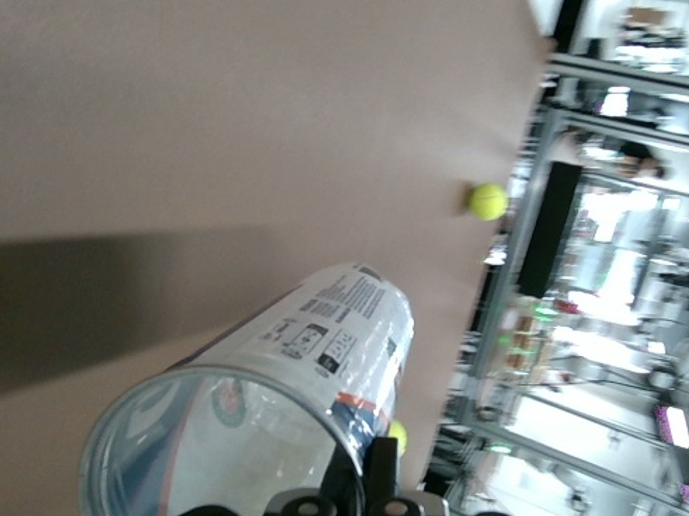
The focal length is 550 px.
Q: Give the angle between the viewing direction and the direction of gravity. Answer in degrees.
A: 66 deg
